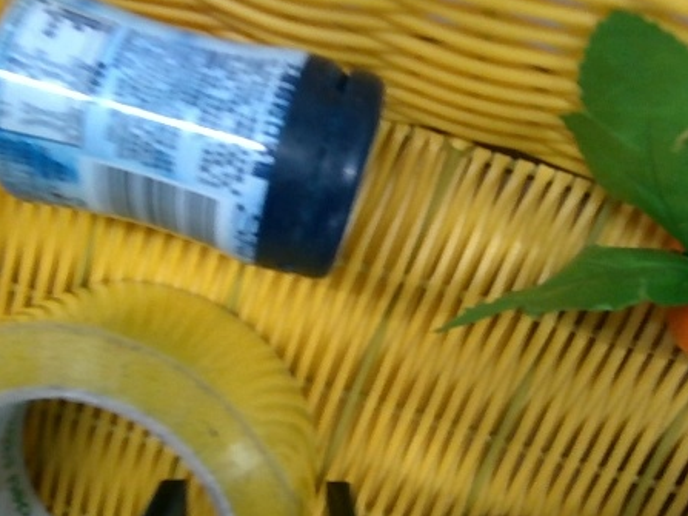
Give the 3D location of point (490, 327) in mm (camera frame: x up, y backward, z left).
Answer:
(-20, -172, -41)

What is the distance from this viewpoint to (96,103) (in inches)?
4.53

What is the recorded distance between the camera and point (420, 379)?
0.568 ft

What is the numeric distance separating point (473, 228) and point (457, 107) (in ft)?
0.117

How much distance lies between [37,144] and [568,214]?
0.132 metres

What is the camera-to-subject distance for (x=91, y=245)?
0.559ft

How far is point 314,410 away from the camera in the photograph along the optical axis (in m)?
0.175

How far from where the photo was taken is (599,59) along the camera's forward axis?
0.121 m

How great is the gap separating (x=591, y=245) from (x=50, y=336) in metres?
0.137

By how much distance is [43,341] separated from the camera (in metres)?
0.123

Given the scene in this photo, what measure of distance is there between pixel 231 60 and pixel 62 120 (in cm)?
3.6

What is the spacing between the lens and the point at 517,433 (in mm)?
175

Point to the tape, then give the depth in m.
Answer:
(187,375), 0.125 m

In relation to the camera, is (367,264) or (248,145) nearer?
(248,145)

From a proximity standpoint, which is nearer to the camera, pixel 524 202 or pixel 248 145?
pixel 248 145

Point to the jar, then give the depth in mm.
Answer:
[171, 120], 116 mm

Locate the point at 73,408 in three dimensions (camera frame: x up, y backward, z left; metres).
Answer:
(-0.048, -0.179, 0.085)

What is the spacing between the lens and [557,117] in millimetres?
142
